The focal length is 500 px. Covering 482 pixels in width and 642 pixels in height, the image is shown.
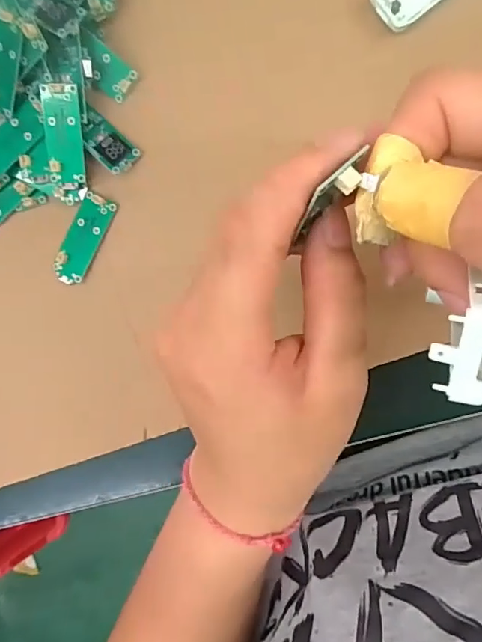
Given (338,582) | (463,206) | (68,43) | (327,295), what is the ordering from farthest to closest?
(68,43) > (338,582) > (327,295) > (463,206)

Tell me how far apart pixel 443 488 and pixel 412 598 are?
0.06 m

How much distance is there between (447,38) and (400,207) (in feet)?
0.55

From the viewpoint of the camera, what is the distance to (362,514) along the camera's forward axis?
0.25m

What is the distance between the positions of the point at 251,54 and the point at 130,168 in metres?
0.09

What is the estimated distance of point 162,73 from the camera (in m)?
0.26

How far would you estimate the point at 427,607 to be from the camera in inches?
7.49

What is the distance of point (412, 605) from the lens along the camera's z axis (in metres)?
0.19

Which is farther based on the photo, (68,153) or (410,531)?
(68,153)

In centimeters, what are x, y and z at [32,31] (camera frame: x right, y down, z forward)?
(-9.8, -13.7, 23.6)

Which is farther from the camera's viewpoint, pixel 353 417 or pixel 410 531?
pixel 410 531

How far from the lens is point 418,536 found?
224 millimetres

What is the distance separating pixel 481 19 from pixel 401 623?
266 mm

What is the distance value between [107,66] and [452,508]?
0.28 m

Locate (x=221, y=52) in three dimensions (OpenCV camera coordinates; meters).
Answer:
(-0.010, -0.137, 0.253)

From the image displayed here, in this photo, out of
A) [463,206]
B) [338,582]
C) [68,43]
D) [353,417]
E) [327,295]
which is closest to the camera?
[463,206]

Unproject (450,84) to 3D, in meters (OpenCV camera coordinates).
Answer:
(0.050, -0.057, 0.119)

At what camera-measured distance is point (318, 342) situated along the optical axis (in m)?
0.15

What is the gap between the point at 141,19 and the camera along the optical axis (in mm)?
257

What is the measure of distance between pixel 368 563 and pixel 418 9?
0.25 metres

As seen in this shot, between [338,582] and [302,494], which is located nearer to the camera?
[302,494]

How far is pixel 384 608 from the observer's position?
0.19 meters

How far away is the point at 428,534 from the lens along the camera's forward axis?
0.22 meters
